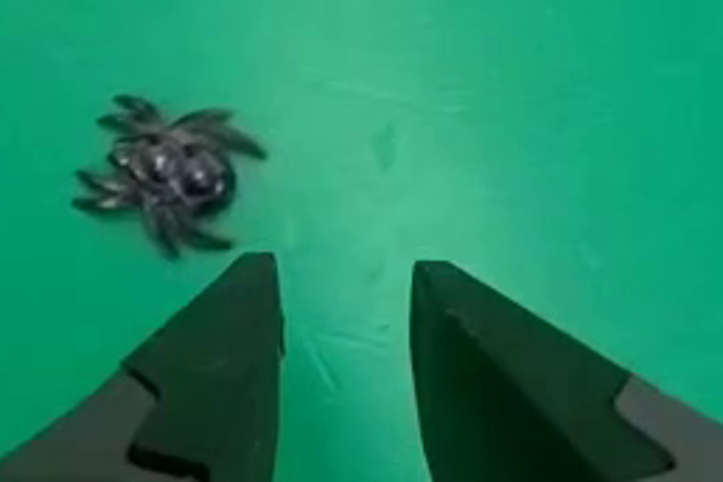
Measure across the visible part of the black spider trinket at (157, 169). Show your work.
Physical size ≈ 2.5 cm
Opposite edges: (107, 150), (235, 198)
Size in the image = √((235 − 107)² + (198 − 150)²) = 137 px
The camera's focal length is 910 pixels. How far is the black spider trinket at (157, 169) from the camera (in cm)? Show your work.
Distance from the camera = focal length × physical size / size in the image = 910 × 2.5 / 137 = 16.6 cm
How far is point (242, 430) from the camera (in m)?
0.074
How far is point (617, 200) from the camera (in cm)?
16.2
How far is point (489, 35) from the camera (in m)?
0.172
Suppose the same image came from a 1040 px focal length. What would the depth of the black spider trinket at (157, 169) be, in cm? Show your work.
Distance from the camera = focal length × physical size / size in the image = 1040 × 2.5 / 137 = 19.0 cm
